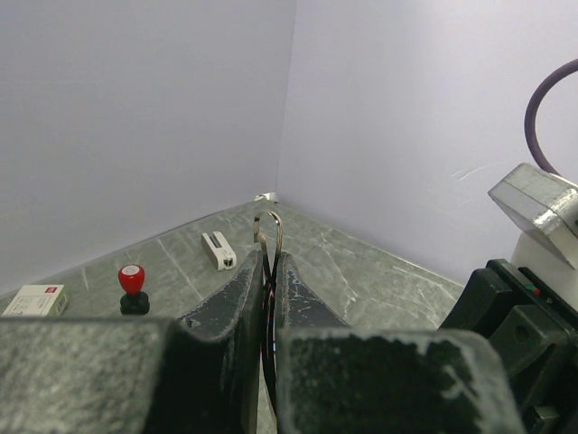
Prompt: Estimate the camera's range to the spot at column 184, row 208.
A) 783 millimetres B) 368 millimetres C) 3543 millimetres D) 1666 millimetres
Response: A)

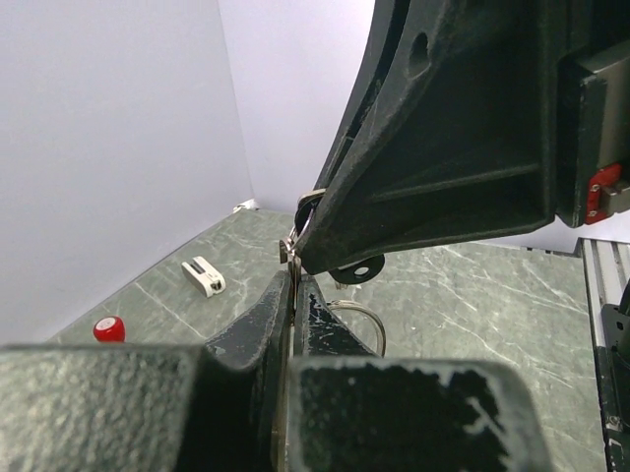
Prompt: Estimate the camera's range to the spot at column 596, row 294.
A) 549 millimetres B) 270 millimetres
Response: A)

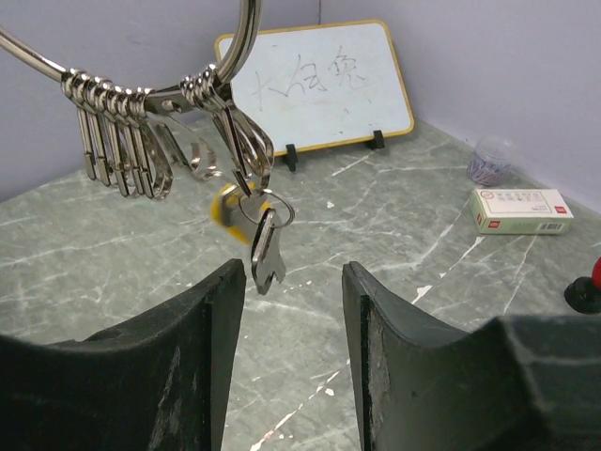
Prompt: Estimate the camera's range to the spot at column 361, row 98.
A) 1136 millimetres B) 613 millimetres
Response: B)

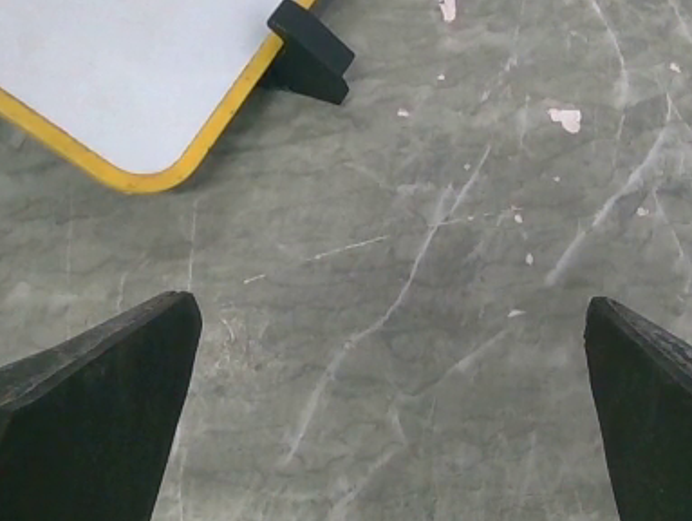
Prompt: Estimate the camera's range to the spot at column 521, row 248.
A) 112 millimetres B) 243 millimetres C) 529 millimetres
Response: B)

